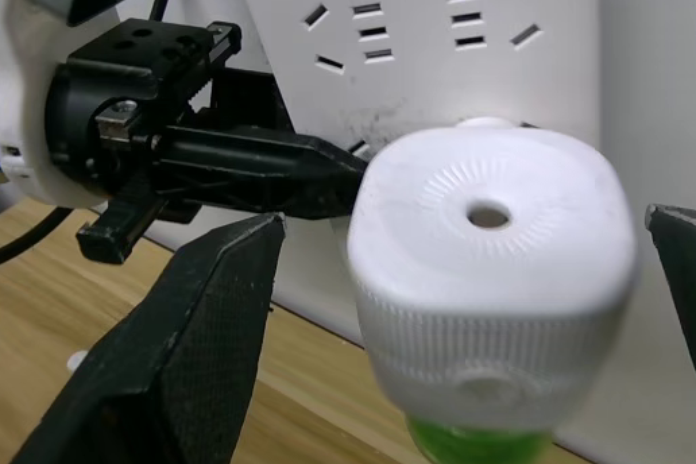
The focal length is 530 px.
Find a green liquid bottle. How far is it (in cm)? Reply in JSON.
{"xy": [468, 455], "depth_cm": 11.8}
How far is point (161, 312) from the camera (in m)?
0.066
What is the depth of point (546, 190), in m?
0.108
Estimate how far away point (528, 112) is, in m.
0.141
